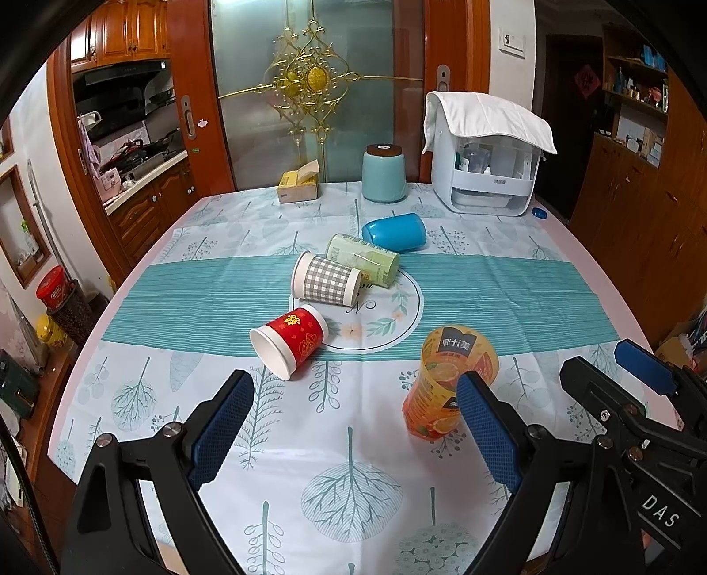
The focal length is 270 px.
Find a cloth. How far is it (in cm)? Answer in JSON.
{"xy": [495, 118], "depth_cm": 42.7}
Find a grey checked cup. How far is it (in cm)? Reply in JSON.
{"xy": [324, 279], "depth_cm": 36.6}
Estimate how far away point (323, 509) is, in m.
0.21
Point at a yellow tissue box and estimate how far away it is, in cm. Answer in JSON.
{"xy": [299, 183], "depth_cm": 65.1}
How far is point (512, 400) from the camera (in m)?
0.28
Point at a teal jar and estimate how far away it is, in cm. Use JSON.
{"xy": [384, 173], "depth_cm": 59.4}
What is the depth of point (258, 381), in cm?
31.7
